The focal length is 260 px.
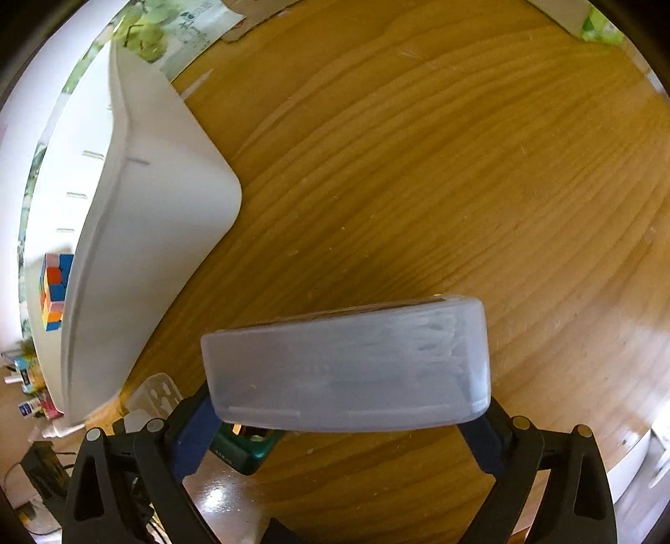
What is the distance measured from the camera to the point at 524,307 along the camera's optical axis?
0.328 feet

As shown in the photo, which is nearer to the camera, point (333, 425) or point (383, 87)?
point (333, 425)

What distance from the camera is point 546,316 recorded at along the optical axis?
9.7 cm

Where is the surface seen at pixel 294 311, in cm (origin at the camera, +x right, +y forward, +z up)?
(-2.2, 12.9, -0.8)

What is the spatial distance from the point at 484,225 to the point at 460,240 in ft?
0.047

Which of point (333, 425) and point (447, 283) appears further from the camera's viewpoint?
point (447, 283)

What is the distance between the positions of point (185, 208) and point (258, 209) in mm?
46

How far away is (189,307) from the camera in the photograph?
5.81 inches

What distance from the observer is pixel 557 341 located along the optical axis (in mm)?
96

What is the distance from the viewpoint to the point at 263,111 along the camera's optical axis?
0.120 m

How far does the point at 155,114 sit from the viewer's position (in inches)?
2.67

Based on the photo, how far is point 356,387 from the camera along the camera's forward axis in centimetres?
6.5

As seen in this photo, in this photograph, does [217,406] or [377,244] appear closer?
[217,406]

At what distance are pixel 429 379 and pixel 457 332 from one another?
0.54 inches

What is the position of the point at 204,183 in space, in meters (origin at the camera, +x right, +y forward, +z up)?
(-0.057, 0.091, 0.047)

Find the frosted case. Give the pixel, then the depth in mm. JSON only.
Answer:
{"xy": [347, 368], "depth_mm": 65}

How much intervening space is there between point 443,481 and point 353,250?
0.480 ft

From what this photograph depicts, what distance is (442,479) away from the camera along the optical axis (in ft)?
0.392
